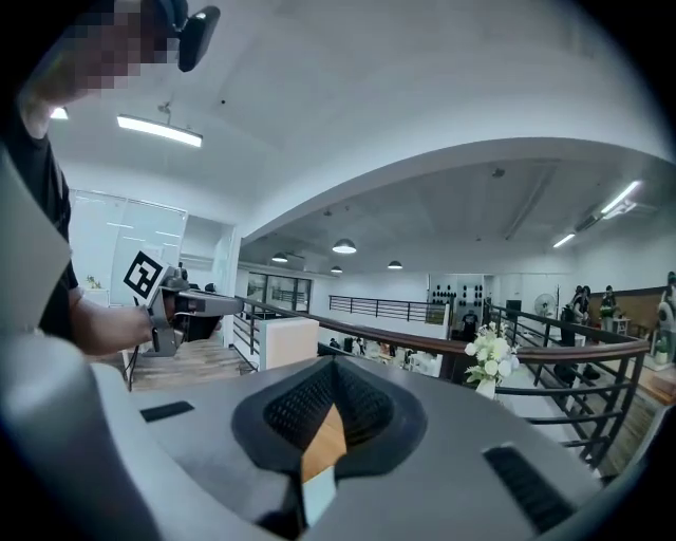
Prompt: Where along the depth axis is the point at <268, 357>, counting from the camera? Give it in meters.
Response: 0.550 m.

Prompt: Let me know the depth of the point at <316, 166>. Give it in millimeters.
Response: 1546 mm.

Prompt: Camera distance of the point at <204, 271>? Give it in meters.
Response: 3.993 m.

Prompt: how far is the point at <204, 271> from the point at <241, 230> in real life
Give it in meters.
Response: 2.635 m.

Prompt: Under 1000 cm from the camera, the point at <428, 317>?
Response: Yes.

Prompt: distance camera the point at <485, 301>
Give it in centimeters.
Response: 464.5 cm.

